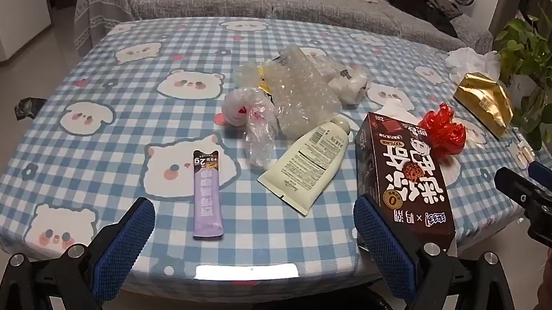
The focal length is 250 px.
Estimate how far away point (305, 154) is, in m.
0.26
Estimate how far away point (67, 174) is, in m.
0.23
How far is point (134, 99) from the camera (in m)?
0.33
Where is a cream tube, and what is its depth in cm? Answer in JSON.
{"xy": [307, 166], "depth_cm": 25.5}
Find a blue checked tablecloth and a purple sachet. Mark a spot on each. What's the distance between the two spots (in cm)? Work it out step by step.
Blue checked tablecloth: at (103, 118), depth ≈ 30.1 cm
Purple sachet: at (207, 196), depth ≈ 22.3 cm
Gap across the image ≈ 18.6 cm
Depth gap = 30.1 - 22.3 = 7.8 cm
Total distance = √(gap across the image² + depth gap²) = √(18.6² + 7.8²) = 20.2 cm
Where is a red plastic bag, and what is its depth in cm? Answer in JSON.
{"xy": [442, 130], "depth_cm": 25.8}
